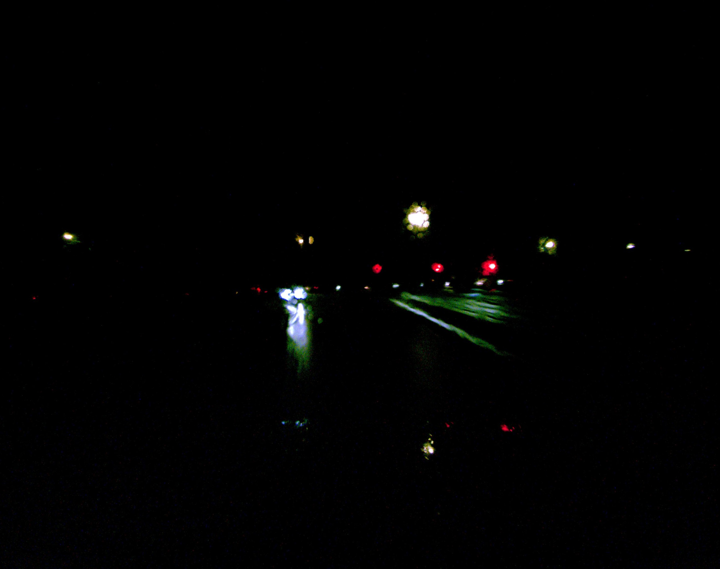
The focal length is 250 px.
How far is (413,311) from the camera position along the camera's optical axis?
41.4 ft

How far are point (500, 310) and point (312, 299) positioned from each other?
77.8ft

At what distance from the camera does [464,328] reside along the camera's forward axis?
24.5ft

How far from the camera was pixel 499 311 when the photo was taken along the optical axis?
5.41 m

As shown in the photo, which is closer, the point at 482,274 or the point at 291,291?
the point at 291,291

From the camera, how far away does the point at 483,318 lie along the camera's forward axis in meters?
6.23

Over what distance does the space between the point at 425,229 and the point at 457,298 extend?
9.91m

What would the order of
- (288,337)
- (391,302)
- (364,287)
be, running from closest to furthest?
1. (288,337)
2. (391,302)
3. (364,287)

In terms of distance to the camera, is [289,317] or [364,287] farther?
[364,287]

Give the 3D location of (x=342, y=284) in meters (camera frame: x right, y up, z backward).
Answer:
(-5.51, 0.72, -72.32)

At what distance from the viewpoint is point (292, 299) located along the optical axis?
2450 cm

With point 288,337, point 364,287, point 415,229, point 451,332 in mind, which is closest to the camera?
point 451,332

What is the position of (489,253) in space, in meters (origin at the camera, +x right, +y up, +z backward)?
(19.21, 5.06, -37.98)

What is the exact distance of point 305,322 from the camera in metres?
11.5

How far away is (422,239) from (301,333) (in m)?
11.2

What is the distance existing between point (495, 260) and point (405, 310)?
3026 centimetres

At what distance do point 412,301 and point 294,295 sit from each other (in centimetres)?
1373

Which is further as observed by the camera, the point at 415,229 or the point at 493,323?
the point at 415,229

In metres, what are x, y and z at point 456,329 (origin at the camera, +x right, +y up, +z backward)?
(2.79, -1.25, -7.39)

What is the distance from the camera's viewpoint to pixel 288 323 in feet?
37.9

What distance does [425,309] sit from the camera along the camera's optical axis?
38.8 ft

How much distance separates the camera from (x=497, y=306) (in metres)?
5.45

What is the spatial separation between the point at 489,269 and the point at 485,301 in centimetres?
3616
